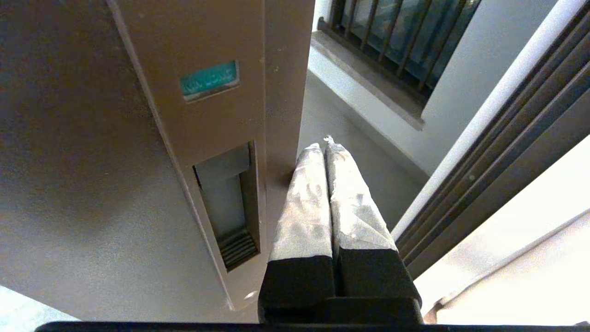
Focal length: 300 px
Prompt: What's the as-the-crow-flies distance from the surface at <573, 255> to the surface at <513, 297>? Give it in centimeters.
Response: 22.7

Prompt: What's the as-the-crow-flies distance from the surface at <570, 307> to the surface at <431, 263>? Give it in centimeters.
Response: 30.8

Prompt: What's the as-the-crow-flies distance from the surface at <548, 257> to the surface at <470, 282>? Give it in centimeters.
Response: 25.0

